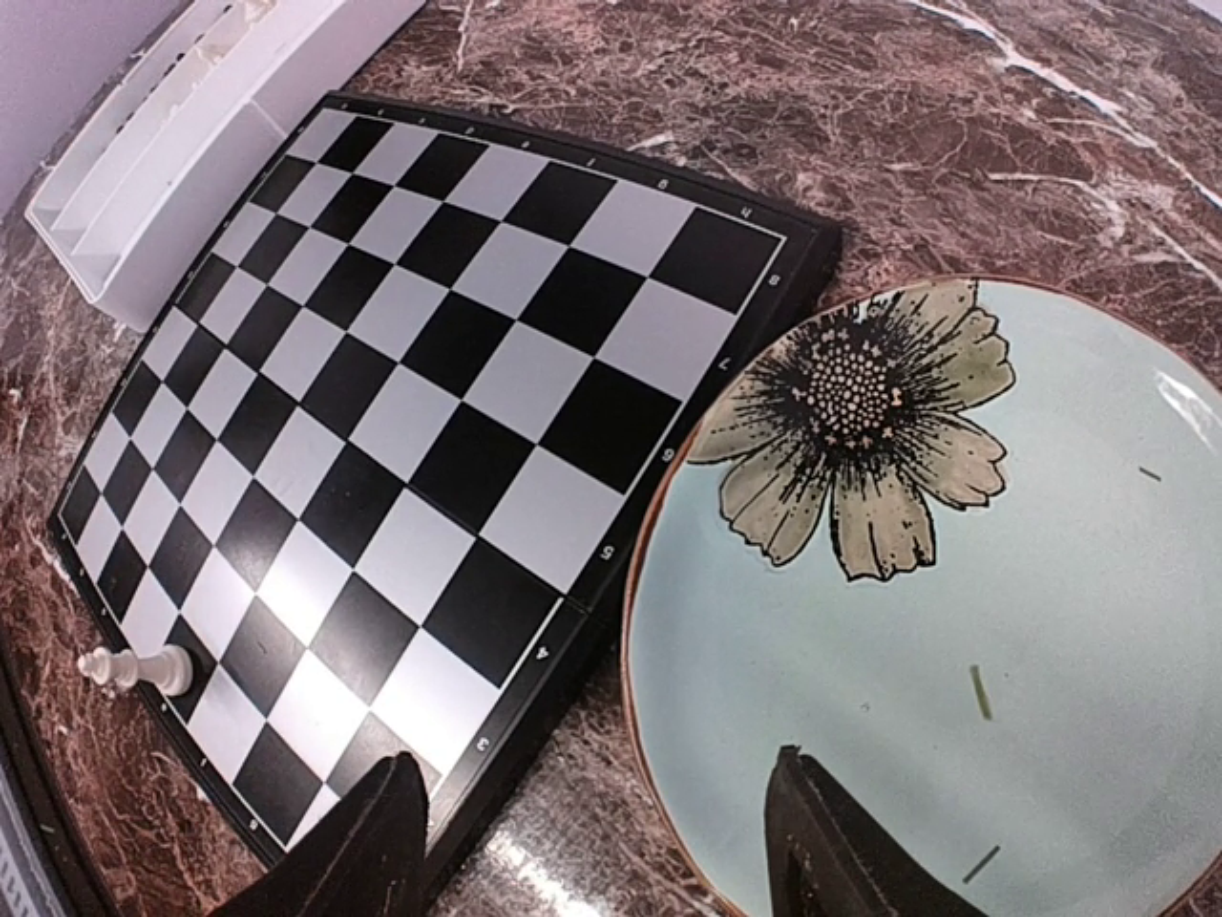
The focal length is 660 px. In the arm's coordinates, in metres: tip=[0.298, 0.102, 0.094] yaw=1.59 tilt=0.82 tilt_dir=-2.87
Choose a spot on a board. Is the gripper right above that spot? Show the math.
Board: pixel (367, 472)
Where the gripper would land: (663, 750)
Gap right in the picture ≈ -0.095 m
Gap up in the picture ≈ 0.083 m
Picture right, in the arm's axes = (cos(yaw), sin(yaw)) = (cos(1.59), sin(1.59)) = (-0.019, 1.000)
Picture up, in the arm's axes = (-sin(yaw), cos(yaw)) = (-1.000, -0.019)
Move = gap right · picture right + gap up · picture up = -0.095 · (-0.019, 1.000) + 0.083 · (-1.000, -0.019) = (-0.081, -0.097) m
Goal = tip + move = (0.298, 0.102) + (-0.081, -0.097) = (0.217, 0.005) m
Distance to move = √((-0.081)² + (-0.097)²) = 0.126 m
Lined up (within 0.02 m)? 0.126 ≥ 0.02, so no
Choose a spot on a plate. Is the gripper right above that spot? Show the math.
Plate: pixel (930, 545)
Where the gripper would land: (663, 750)
Gap right in the picture ≈ 0.074 m
Gap up in the picture ≈ 0.049 m
Picture right, in the arm's axes = (cos(yaw), sin(yaw)) = (cos(1.59), sin(1.59)) = (-0.019, 1.000)
Picture up, in the arm's axes = (-sin(yaw), cos(yaw)) = (-1.000, -0.019)
Move = gap right · picture right + gap up · picture up = 0.074 · (-0.019, 1.000) + 0.049 · (-1.000, -0.019) = (-0.050, 0.073) m
Goal = tip + move = (0.298, 0.102) + (-0.050, 0.073) = (0.248, 0.175) m
Distance to move = √((-0.050)² + 0.073²) = 0.088 m
Lined up (within 0.02 m)? 0.088 ≥ 0.02, so no
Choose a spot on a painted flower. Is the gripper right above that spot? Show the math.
Painted flower: pixel (842, 419)
Where the gripper would land: (663, 750)
Gap right in the picture ≈ 0.053 m
Gap up in the picture ≈ 0.086 m
Picture right, in the arm's axes = (cos(yaw), sin(yaw)) = (cos(1.59), sin(1.59)) = (-0.019, 1.000)
Picture up, in the arm's axes = (-sin(yaw), cos(yaw)) = (-1.000, -0.019)
Move = gap right · picture right + gap up · picture up = 0.053 · (-0.019, 1.000) + 0.086 · (-1.000, -0.019) = (-0.087, 0.051) m
Goal = tip + move = (0.298, 0.102) + (-0.087, 0.051) = (0.211, 0.153) m
Distance to move = √((-0.087)² + 0.051²) = 0.101 m
Lined up (within 0.02 m)? 0.101 ≥ 0.02, so no
